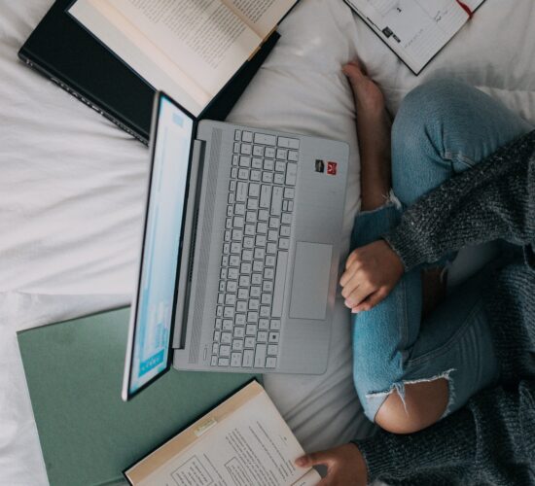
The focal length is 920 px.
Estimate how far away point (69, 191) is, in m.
1.34
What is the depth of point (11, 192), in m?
1.32
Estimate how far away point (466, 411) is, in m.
1.39
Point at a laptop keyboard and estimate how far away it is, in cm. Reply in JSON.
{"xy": [255, 251], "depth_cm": 130.5}
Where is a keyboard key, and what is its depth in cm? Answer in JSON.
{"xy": [279, 284], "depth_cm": 131.6}
